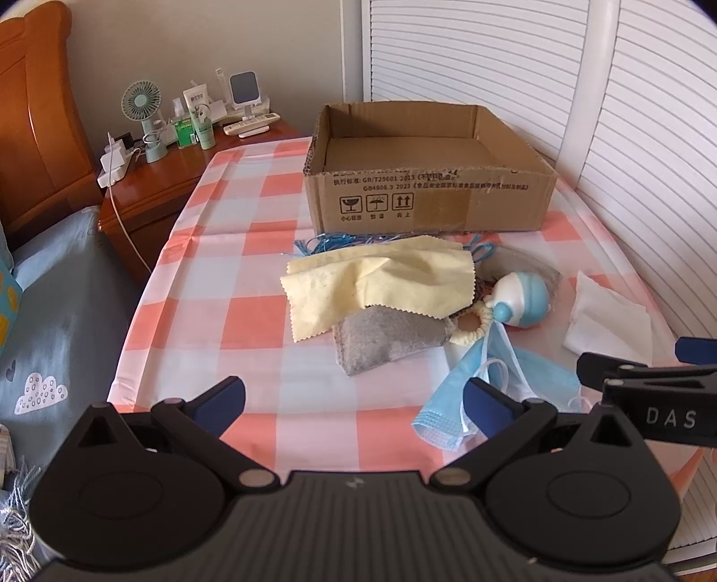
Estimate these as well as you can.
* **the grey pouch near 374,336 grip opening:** 4 cm
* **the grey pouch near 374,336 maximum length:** 8 cm
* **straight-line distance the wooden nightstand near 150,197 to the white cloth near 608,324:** 74 cm
